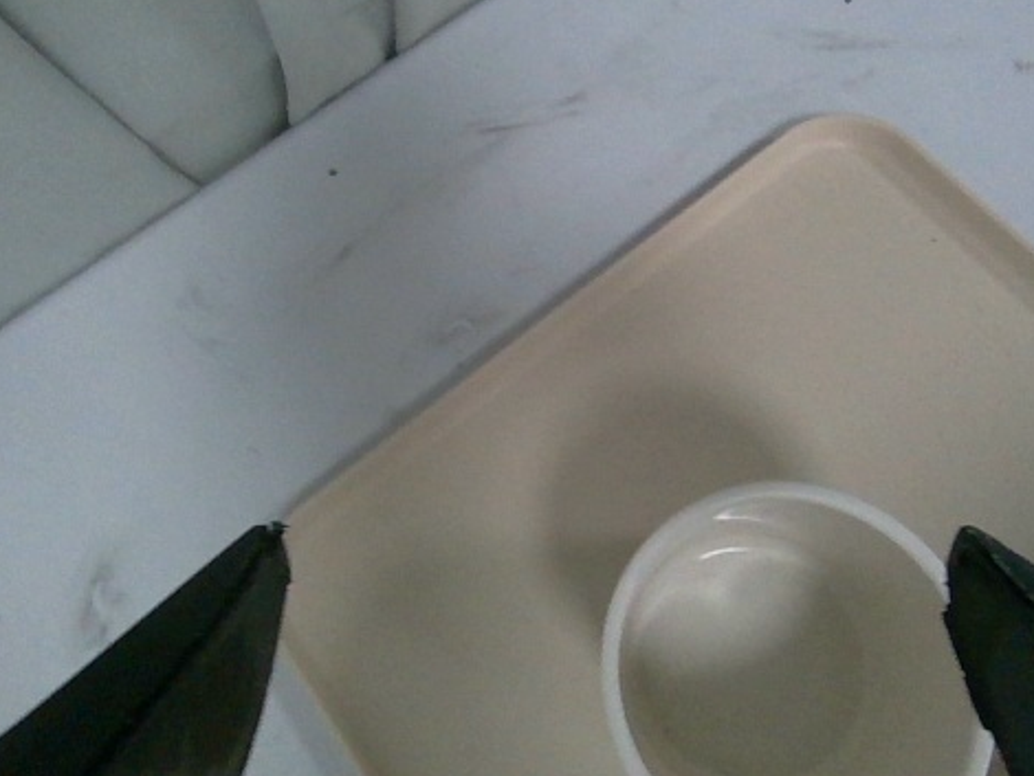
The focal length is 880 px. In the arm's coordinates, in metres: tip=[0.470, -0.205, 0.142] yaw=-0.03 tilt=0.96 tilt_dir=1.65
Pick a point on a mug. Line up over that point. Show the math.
Mug: at (795, 675)
Where the gripper would land: (621, 633)
Gap right in the picture ≈ 0.052 m
Gap up in the picture ≈ -0.006 m
Picture right, in the arm's axes = (cos(yaw), sin(yaw)) = (cos(-0.03), sin(-0.03)) = (1.000, -0.030)
Picture up, in the arm's axes = (-sin(yaw), cos(yaw)) = (0.030, 1.000)
Move = gap right * picture right + gap up * picture up = 0.052 * (1.000, -0.030) + (-0.006) * (0.030, 1.000) = (0.052, -0.008) m
New position = tip + move = (0.470, -0.205) + (0.052, -0.008) = (0.522, -0.213) m
Length of the move = sqrt(0.052^2 + (-0.008)^2) = 0.053 m
Lined up already (within 0.02 m)? 0.053 >= 0.02, so no
